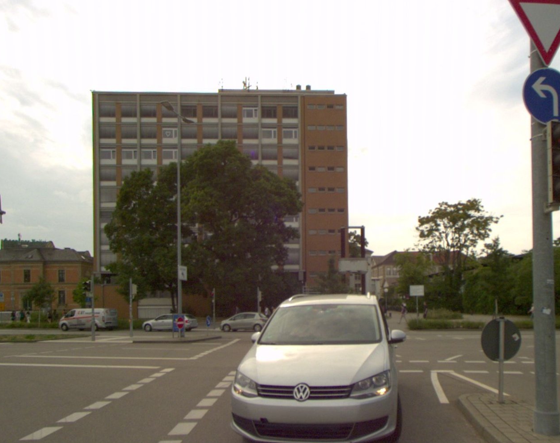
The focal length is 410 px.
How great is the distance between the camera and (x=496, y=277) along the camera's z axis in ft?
93.6

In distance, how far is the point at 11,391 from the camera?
837cm

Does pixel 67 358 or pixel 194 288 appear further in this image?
pixel 194 288

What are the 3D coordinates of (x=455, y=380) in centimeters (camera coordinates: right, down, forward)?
(376, 333, 793)

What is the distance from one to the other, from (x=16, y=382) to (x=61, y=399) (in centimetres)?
281

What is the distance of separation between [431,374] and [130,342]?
1664 cm

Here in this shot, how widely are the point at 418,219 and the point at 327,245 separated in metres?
16.1

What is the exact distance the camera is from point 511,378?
8046mm

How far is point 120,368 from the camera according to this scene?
1104 centimetres

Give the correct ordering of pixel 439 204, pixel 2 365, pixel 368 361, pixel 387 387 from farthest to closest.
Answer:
1. pixel 439 204
2. pixel 2 365
3. pixel 368 361
4. pixel 387 387

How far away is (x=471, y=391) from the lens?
22.6 ft

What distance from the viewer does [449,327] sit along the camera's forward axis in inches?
1128

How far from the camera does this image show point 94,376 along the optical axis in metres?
9.80

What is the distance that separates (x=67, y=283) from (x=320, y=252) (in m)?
50.2

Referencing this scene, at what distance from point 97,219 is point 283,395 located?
74.4m

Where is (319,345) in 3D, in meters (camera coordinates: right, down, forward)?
(0.61, 1.84, 5.82)

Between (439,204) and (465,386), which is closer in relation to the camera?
(465,386)

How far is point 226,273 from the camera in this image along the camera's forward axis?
41.6m

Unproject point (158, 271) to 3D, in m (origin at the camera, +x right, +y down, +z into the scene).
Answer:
(-12.34, 5.33, 42.46)

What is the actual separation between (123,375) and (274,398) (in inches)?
294

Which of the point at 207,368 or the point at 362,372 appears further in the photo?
the point at 207,368

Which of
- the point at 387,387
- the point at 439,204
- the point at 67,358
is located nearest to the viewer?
the point at 387,387

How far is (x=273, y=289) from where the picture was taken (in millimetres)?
42903
